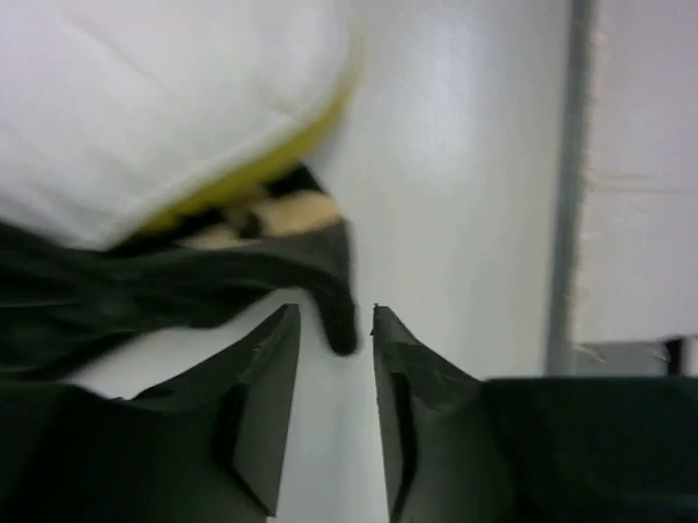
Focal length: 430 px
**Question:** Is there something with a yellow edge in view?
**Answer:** Yes, the white object at the upper left has a yellow edge.

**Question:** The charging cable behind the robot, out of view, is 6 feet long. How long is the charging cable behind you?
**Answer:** 6 feet

**Question:** Is the surface at 97,373 more in the foreground than the surface at 484,133? Write 1 for yes and 0 for no.
**Answer:** 1

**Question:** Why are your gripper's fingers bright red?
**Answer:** They aren't red; they're black.

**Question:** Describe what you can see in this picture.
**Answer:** My two dark gripper fingers point at a pale, shiny surface, with a dark strip of material and a blurry white object with a yellow edge at the left.

**Question:** I need to know which is nearer the camera, the surface at 428,78 or the point located at 142,98.
**Answer:** point located at 142,98

**Question:** How much distance separates the camera from the surface at 353,92 in cm?
**Answer:** 29.7

